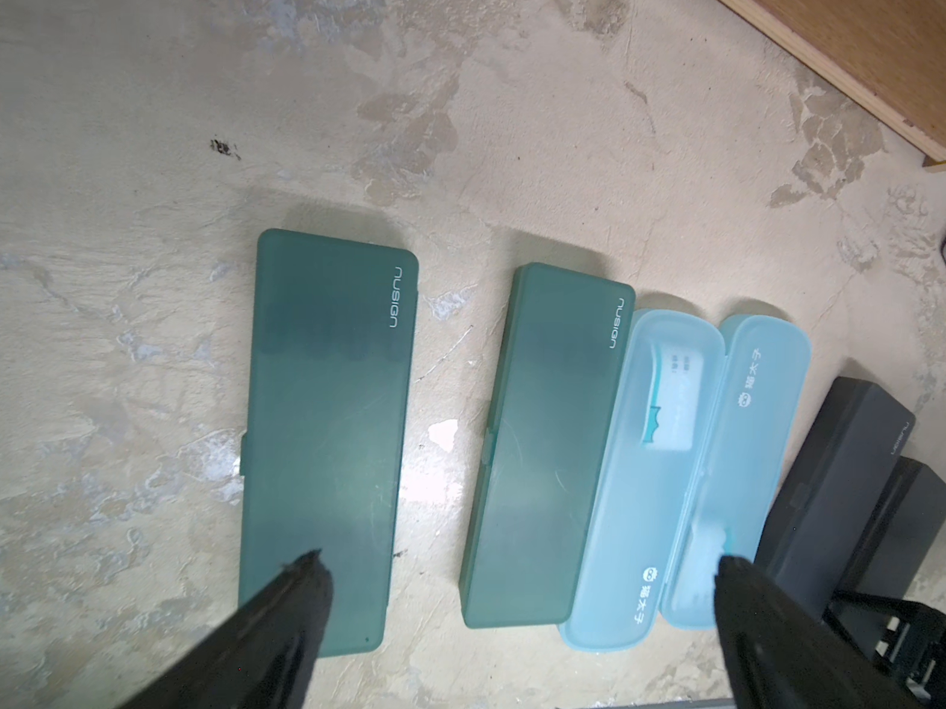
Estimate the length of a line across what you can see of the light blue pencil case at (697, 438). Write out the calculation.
Physical size ≈ 19.9 cm
Edges: (654, 618), (726, 320)
Apparent size = sqrt((726 - 654)^2 + (618 - 320)^2) = 307 px
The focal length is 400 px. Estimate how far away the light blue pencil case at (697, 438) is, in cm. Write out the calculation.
Depth = focal length * physical size / apparent size = 400 * 19.9 / 307 = 25.9 cm
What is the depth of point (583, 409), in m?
0.229
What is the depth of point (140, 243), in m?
0.180
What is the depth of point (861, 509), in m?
0.326
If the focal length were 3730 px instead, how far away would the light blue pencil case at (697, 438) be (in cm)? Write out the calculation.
Depth = focal length * physical size / apparent size = 3730 * 19.9 / 307 = 241.8 cm
